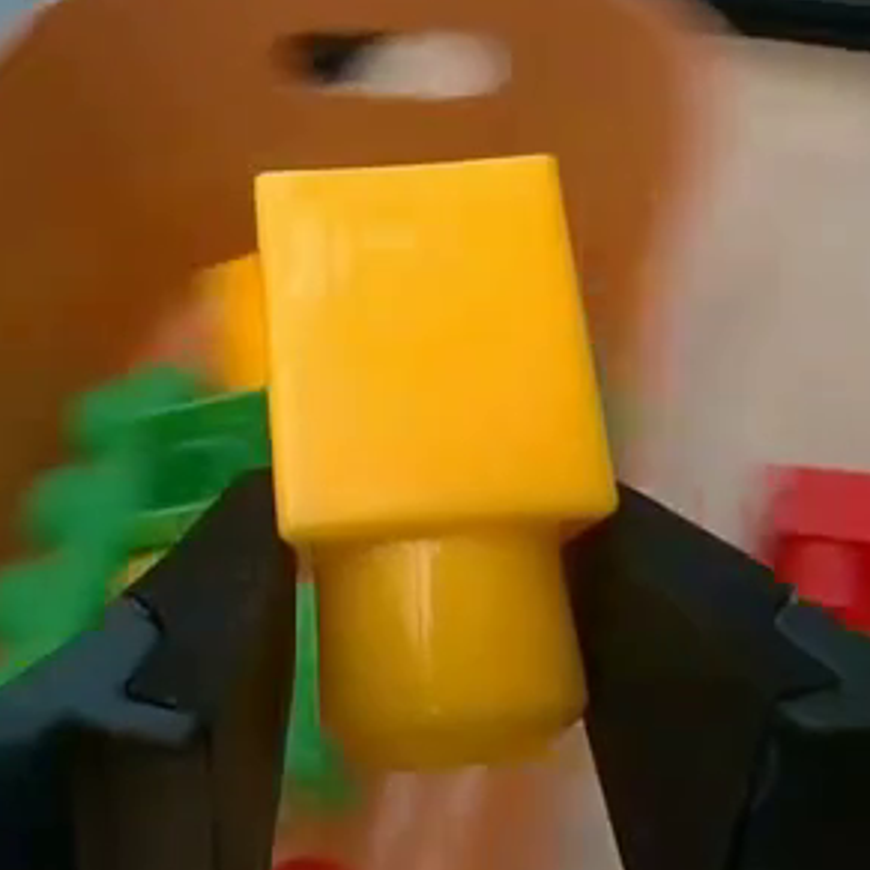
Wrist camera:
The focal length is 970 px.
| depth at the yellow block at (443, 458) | 8.9 centimeters |
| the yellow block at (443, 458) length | 5.8 centimeters |
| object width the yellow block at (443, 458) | 3.0 centimeters |
